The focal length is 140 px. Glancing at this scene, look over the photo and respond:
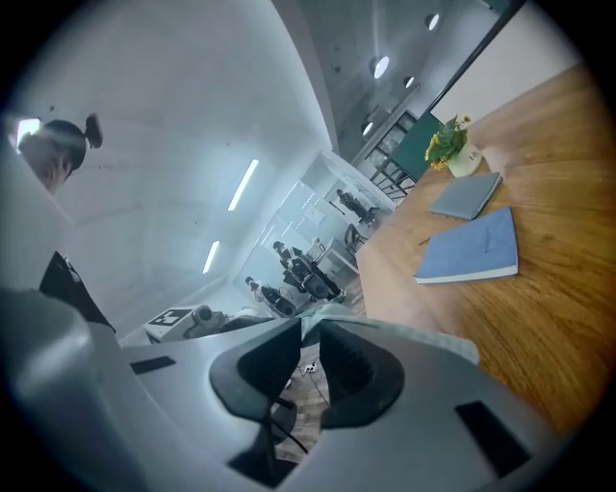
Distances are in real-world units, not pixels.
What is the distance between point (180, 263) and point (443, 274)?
481.9 cm

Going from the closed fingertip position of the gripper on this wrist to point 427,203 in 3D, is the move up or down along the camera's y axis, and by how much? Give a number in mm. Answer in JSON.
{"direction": "up", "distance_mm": 213}

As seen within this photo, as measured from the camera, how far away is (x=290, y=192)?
11.369ft

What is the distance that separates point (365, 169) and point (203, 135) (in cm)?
480.7

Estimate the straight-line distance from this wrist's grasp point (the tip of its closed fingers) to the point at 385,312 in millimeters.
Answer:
293

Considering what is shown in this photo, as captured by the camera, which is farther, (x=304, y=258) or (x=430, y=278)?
(x=304, y=258)

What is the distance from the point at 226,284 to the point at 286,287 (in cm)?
216.9

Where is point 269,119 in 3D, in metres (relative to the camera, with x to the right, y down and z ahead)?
(-0.816, -2.590, 2.370)

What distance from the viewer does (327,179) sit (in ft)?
12.287

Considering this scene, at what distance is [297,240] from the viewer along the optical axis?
358.5cm

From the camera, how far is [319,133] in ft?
8.288

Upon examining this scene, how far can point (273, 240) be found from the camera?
376.1 centimetres

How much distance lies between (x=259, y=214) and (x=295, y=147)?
76.81 inches

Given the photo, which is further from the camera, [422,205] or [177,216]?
[177,216]

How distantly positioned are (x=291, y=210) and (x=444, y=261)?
11.491 feet

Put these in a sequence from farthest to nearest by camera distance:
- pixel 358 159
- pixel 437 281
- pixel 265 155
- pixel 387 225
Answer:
pixel 358 159
pixel 265 155
pixel 387 225
pixel 437 281

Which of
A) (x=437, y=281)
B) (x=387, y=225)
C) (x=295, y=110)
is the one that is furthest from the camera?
(x=295, y=110)

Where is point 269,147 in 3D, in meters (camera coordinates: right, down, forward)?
(-0.933, -2.251, 2.894)

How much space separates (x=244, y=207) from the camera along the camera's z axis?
3595 millimetres

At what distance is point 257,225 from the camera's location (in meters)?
3.783

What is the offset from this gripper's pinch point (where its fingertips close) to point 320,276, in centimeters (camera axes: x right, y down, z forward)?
(19.0, 49.7, 241.5)

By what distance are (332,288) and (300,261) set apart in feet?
2.405

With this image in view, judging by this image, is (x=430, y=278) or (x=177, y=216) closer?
(x=430, y=278)

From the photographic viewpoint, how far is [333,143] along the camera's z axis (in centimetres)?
267.9

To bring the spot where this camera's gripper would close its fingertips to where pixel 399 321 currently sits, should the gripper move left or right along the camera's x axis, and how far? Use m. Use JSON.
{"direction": "right", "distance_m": 0.190}

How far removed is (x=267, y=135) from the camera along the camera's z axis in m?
2.637

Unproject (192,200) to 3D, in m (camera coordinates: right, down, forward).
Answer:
(-2.487, -0.961, 2.527)
